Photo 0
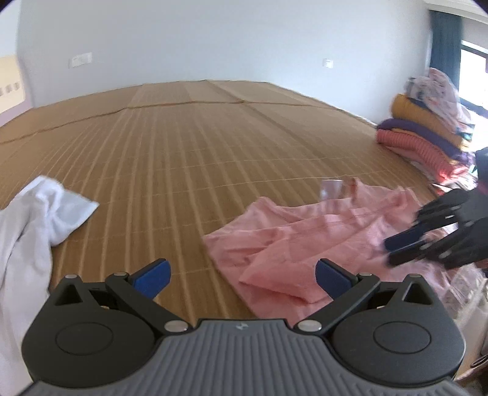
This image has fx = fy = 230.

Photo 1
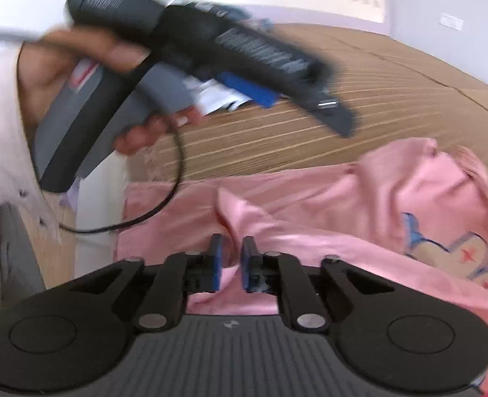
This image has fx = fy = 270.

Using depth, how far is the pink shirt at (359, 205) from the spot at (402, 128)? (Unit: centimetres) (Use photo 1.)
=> In the real scene, the pink shirt at (359, 205) and the spot at (402, 128) are separated by 23.6 centimeters, point to point.
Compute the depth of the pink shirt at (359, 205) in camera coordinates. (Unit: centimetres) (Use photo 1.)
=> The pink shirt at (359, 205) lies at roughly 23.2 centimeters from the camera.
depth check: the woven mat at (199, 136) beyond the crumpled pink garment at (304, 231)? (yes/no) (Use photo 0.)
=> yes
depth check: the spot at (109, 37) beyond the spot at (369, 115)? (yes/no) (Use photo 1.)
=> no
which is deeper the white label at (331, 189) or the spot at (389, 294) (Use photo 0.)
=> Comparing the spot at (389, 294) and the white label at (331, 189), the more distant object is the white label at (331, 189).
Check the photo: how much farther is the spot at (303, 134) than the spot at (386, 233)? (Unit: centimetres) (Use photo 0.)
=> Measured from the camera, the spot at (303, 134) sits behind the spot at (386, 233) by 26.1 centimeters.
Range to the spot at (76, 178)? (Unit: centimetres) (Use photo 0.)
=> From the lens, the spot at (76, 178) is about 29.2 centimeters away.
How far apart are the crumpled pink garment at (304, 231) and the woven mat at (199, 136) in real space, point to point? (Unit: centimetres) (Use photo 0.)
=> The real-world distance between the crumpled pink garment at (304, 231) and the woven mat at (199, 136) is approximately 30.3 centimeters.
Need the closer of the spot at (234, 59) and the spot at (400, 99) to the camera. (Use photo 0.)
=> Between the spot at (234, 59) and the spot at (400, 99), the one closer to the camera is the spot at (400, 99).
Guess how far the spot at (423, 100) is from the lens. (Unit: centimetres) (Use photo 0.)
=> Seen from the camera, the spot at (423, 100) lies at a depth of 37.3 centimeters.
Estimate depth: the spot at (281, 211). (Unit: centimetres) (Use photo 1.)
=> The distance from the camera to the spot at (281, 211) is 23.1 centimeters.
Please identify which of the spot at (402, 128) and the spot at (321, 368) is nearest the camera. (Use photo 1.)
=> When the spot at (402, 128) and the spot at (321, 368) are compared by distance to the camera, the closer is the spot at (321, 368).
